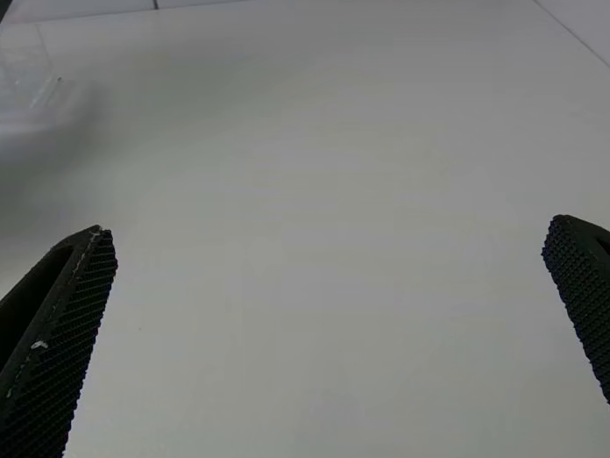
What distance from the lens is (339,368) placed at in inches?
11.37

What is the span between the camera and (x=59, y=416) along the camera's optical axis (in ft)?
0.289

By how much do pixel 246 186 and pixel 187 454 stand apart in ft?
0.675

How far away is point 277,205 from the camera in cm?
39.3

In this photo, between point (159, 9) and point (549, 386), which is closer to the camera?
point (549, 386)

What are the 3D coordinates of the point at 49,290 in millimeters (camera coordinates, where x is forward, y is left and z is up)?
(98, 45, -11)

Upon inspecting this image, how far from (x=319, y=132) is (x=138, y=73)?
220 mm

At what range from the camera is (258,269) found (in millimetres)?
346

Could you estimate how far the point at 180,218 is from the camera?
1.268ft

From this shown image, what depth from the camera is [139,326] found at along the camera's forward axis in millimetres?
316

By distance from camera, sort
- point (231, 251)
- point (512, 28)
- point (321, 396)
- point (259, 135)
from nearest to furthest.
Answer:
point (321, 396)
point (231, 251)
point (259, 135)
point (512, 28)

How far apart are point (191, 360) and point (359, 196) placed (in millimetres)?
166

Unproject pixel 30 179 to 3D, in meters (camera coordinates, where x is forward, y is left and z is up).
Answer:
(0.435, 0.212, 0.038)

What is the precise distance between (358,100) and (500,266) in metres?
0.216

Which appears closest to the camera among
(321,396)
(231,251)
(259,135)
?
(321,396)

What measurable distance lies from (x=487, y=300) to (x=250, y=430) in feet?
0.491

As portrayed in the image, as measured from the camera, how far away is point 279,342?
30.3 cm

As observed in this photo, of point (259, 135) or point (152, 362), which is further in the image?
point (259, 135)

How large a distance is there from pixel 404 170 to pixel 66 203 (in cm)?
24.4

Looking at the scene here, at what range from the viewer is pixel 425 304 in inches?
12.57

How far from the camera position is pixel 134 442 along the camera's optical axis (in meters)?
0.262

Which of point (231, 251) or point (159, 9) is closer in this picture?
point (231, 251)

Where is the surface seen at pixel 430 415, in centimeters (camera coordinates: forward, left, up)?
(26.6, -5.9, -8.8)
